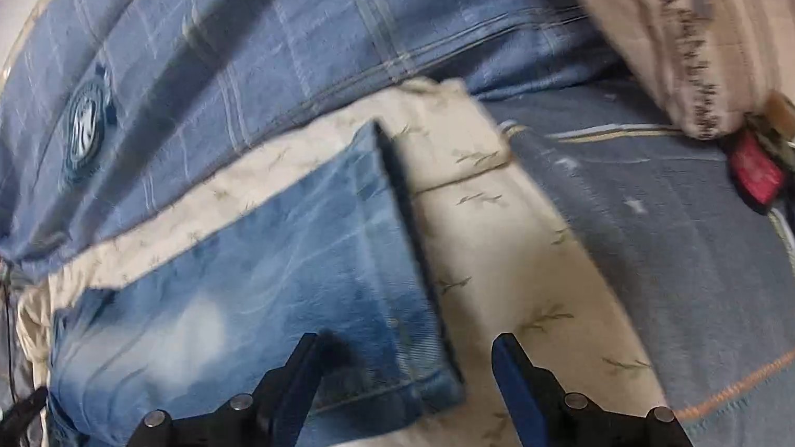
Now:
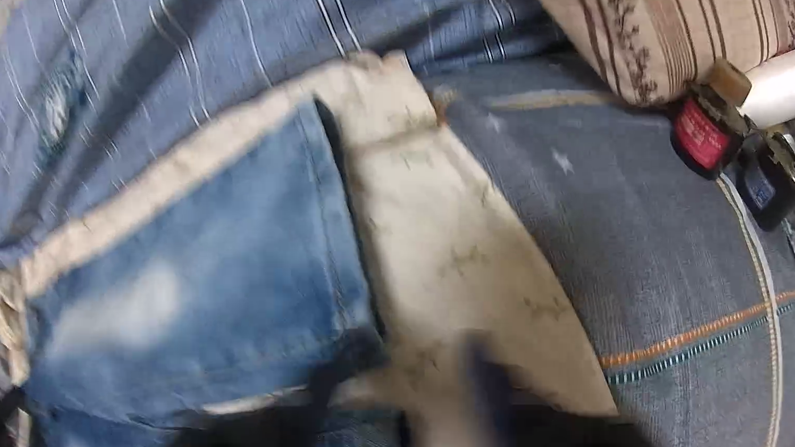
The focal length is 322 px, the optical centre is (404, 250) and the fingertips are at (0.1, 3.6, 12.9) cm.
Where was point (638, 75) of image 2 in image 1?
[702, 111]
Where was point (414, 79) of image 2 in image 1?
[478, 112]
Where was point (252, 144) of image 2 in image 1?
[302, 177]
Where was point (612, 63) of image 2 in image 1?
[677, 98]
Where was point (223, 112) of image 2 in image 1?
[267, 140]
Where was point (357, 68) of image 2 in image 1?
[413, 97]
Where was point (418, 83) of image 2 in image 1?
[483, 116]
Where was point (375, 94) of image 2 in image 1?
[437, 127]
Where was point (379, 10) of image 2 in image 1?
[430, 33]
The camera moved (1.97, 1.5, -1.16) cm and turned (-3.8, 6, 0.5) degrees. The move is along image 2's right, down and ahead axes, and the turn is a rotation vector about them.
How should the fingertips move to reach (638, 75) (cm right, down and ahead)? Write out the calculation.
Same point in image 1: (702, 111)
Lens distortion: too large to triangulate
Estimated depth ≈ 14.9 cm
Right of the camera ≈ 15.7 cm
Down from the camera ≈ -11.8 cm
Offset = (right, down, depth) - fingertips = (15.7, -11.8, 14.9) - (0.1, 3.6, 12.9) = (15.6, -15.4, 2.0) cm
Would closing now pinch that exact spot? no
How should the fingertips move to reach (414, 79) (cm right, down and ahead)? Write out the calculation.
Same point in image 1: (478, 112)
Lens distortion: too large to triangulate
Estimated depth ≈ 19.2 cm
Right of the camera ≈ 0.7 cm
Down from the camera ≈ -11.4 cm
Offset = (right, down, depth) - fingertips = (0.7, -11.4, 19.2) - (0.1, 3.6, 12.9) = (0.6, -15.0, 6.3) cm
Would closing now pinch that exact spot? no
